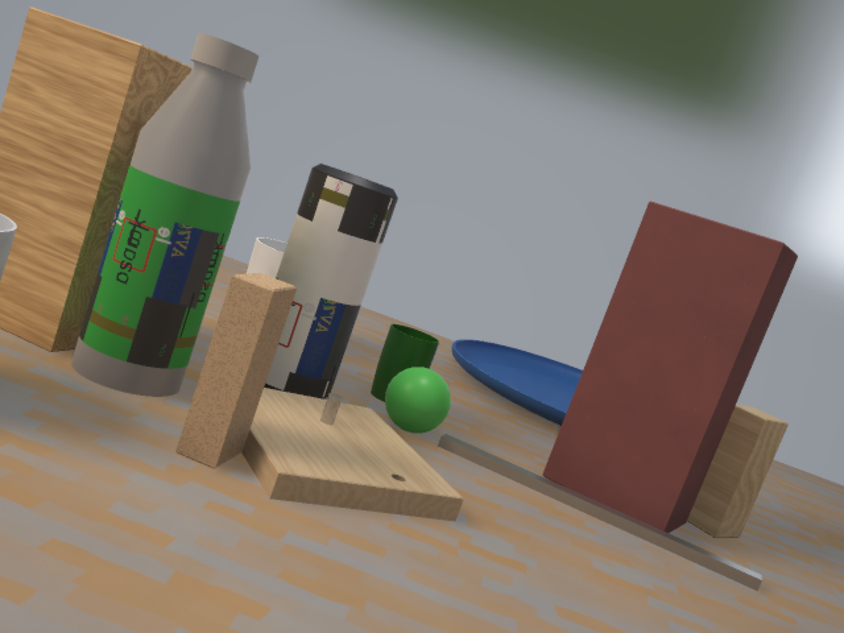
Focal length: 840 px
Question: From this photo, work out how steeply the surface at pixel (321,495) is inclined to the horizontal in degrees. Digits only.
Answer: 90

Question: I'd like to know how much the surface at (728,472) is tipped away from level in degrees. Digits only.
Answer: 90

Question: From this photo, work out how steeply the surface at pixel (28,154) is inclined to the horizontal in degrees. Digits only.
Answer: 90

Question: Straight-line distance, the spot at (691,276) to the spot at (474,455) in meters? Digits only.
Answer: 0.162

